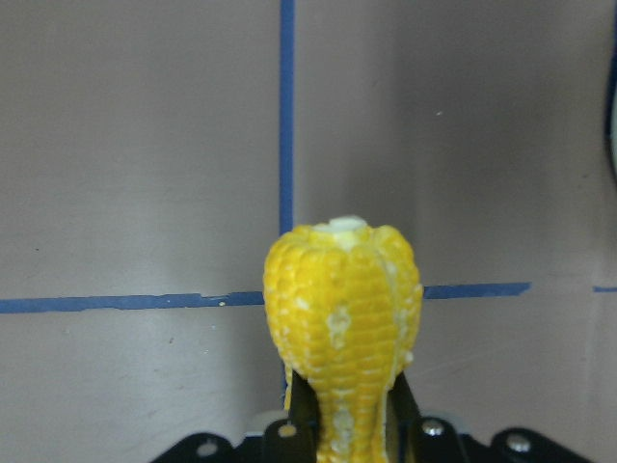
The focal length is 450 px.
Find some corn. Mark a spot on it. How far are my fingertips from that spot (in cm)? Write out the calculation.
Where the fingertips would meet: at (345, 393), depth ≈ 16.0 cm
Corn: at (343, 288), depth ≈ 14.1 cm
Ahead = object depth - fingertip depth = 14.1 - 16.0 = -1.9 cm
Right of the fingertips ≈ -0.2 cm
Down from the fingertips ≈ -4.0 cm
Total distance = sqrt(ahead^2 + right^2 + down^2) = sqrt((-1.9)^2 + (-0.2)^2 + (-4.0)^2) = 4.4 cm
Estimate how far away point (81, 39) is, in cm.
30.1
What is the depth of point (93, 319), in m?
0.320
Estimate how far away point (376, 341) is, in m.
0.142
